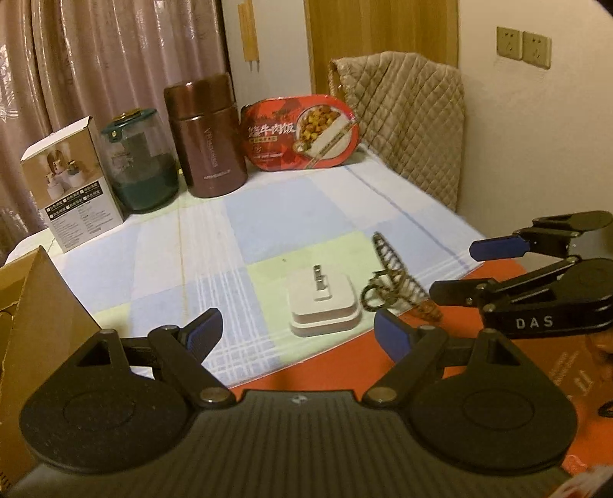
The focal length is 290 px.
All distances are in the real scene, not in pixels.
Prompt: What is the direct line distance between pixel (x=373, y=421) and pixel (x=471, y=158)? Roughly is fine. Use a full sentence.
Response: The Euclidean distance from pixel (x=373, y=421) to pixel (x=471, y=158) measures 95 centimeters.

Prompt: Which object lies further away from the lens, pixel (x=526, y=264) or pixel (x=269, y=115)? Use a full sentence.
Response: From the camera's viewpoint, the farther of pixel (x=526, y=264) and pixel (x=269, y=115) is pixel (x=526, y=264).

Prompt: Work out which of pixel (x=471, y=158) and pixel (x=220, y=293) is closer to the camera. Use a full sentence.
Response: The nearer to the camera, of pixel (x=471, y=158) and pixel (x=220, y=293), is pixel (x=220, y=293).

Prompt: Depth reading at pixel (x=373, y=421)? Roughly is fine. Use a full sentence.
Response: The estimated depth of pixel (x=373, y=421) from the camera is 5 centimeters.

